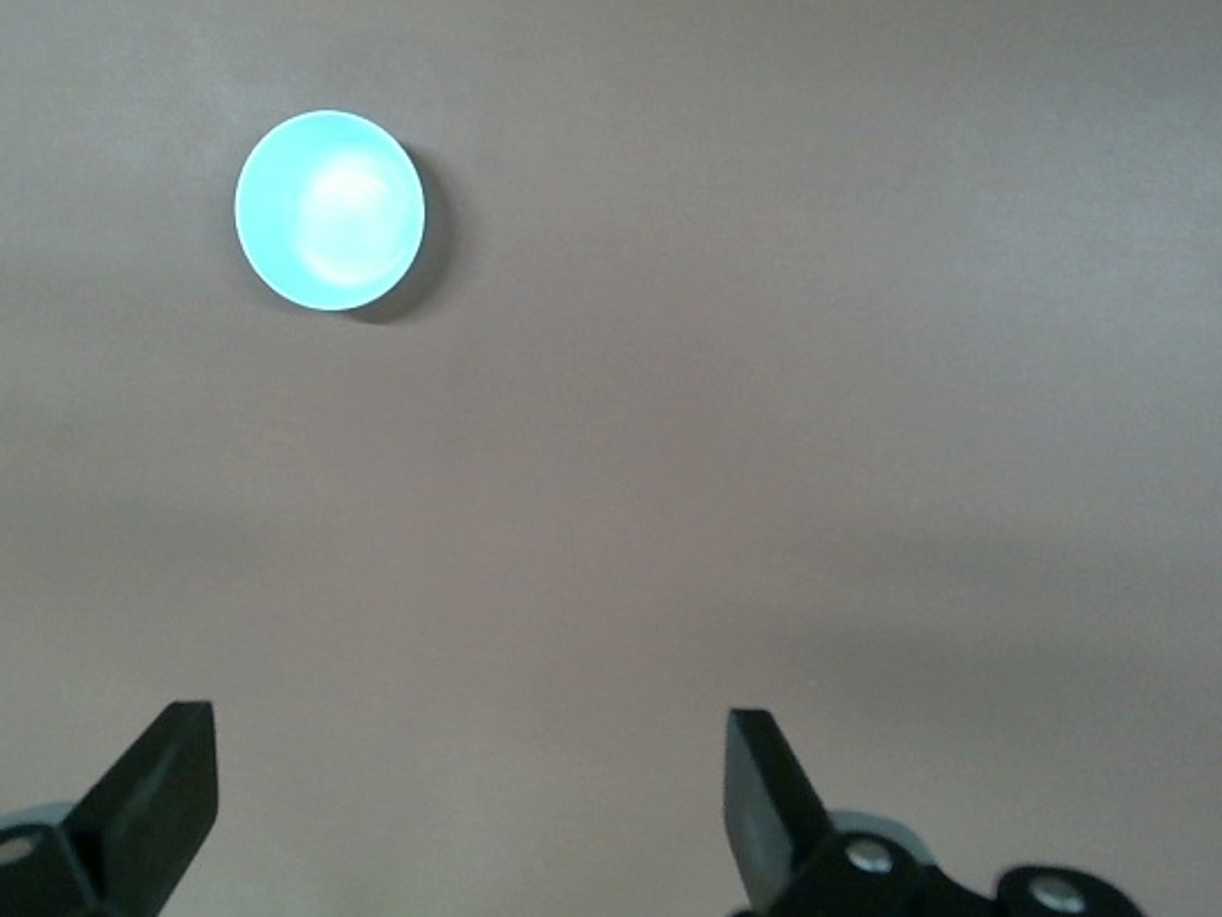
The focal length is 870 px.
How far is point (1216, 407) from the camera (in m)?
0.54
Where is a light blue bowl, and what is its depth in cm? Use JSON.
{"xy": [329, 192], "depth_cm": 57.0}
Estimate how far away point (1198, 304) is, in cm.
53.3
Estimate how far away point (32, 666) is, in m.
0.65
